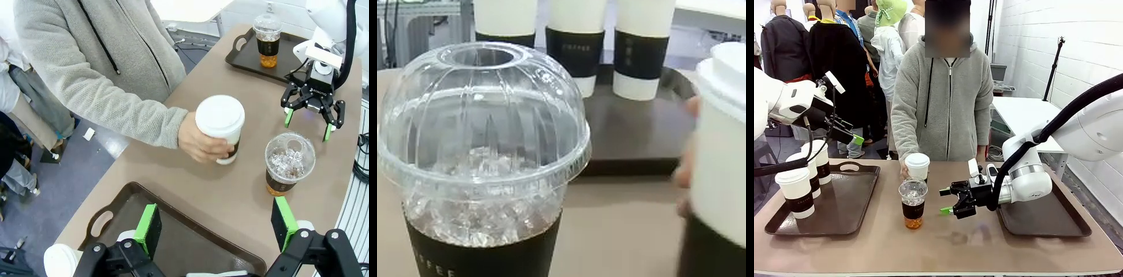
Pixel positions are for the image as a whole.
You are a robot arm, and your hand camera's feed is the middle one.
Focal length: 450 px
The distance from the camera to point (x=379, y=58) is 89.2 in.
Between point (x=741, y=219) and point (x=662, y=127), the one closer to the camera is point (x=741, y=219).
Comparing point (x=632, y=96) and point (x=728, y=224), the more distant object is point (x=632, y=96).
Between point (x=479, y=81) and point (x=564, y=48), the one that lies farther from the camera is point (x=564, y=48).
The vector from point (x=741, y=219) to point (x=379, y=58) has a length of 93.4 in.
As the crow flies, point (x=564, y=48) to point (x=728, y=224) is 15.6 in.
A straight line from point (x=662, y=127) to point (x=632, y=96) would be 3.2 in long.
